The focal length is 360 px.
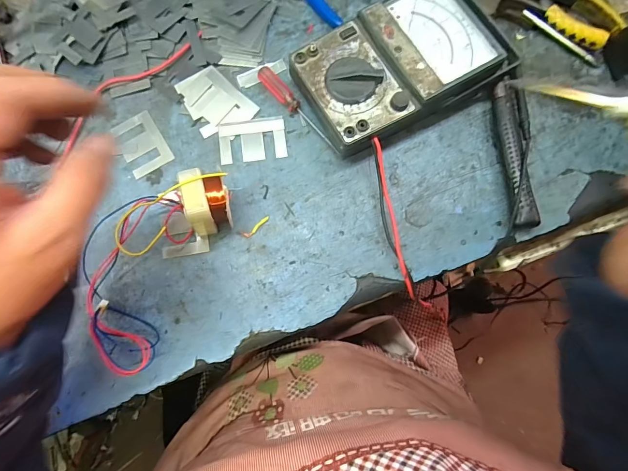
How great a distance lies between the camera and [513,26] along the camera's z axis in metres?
0.40

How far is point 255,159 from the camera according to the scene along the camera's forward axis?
352mm

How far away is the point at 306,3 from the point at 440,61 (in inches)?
6.64

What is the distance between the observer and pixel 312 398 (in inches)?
11.92

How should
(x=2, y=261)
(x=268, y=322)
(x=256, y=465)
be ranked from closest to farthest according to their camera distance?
(x=2, y=261) < (x=256, y=465) < (x=268, y=322)

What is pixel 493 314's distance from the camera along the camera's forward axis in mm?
1069

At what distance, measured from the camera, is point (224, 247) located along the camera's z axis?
0.33 m

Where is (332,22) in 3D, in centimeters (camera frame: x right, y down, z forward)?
(1.8, -22.9, 38.6)

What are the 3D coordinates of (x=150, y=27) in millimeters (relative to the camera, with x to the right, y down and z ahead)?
(-181, -229, 378)

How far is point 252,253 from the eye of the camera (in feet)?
1.08

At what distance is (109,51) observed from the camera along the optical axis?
0.37 metres

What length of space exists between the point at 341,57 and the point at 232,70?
11.7 cm

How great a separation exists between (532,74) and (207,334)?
1.345 feet

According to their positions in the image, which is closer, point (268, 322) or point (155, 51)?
point (268, 322)

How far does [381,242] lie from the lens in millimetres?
337

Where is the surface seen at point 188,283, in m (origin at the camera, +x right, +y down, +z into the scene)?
(-0.116, 0.044, 0.318)

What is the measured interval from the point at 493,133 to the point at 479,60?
70 millimetres

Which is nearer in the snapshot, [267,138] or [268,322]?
[268,322]

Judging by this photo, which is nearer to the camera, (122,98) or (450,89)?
(450,89)

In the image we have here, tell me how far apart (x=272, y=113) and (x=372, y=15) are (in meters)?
0.13

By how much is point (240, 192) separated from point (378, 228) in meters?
0.14

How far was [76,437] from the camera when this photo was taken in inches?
34.77

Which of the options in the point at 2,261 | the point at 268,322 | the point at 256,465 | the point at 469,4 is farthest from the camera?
the point at 469,4
